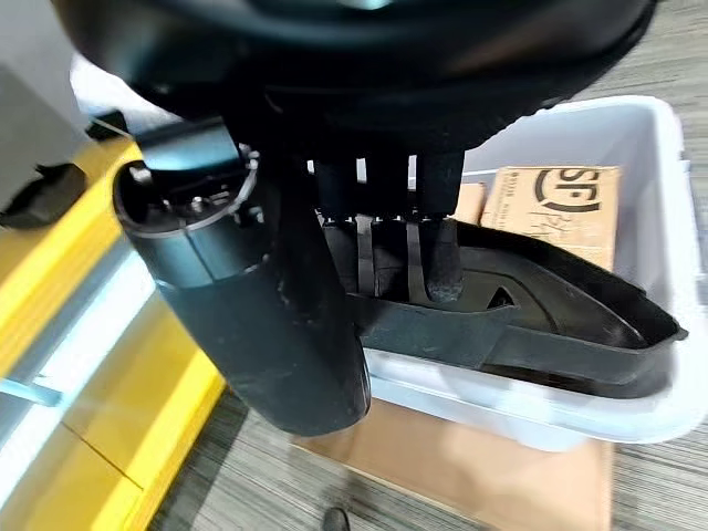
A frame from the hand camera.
1. What's the depth to pixel (x=562, y=352) in centimeters? Roughly is fine. Leave out the unit.
14
2. What's the depth to pixel (x=459, y=80) in centimeters? Roughly is fine. Leave out the unit.
5
3. What's the depth to pixel (x=204, y=159) in centimeters? Roughly is fine. Leave out the unit.
5
4. What's the depth to pixel (x=615, y=211) in centimeters? Roughly is fine. Leave out the unit.
40
5. What's the depth to pixel (x=288, y=415) in centimeters? Roughly is fine. Leave out the unit.
8
6. What's the depth to pixel (x=312, y=509) in centimeters? Roughly is fine. Leave out the unit.
73
7. Work out how far pixel (x=443, y=293) is from the camera's viewpoint. Give it in centimeters. Roughly is fine. Leave out the unit.
12
